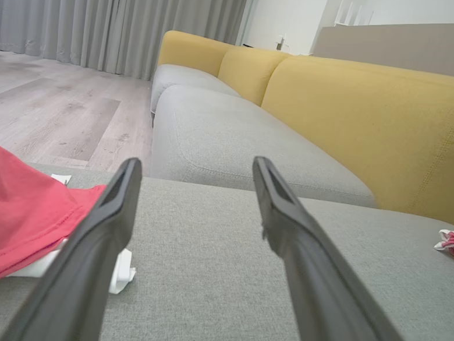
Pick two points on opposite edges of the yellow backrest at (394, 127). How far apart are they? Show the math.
Real span ~ 41.0 cm
Endpoints: (376, 201), (409, 70)
Span in the image = sqrt((409 - 376)**2 + (201 - 70)**2) = 135 px
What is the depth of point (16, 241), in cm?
21.3
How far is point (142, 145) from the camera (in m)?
1.571
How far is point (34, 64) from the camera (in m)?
2.879
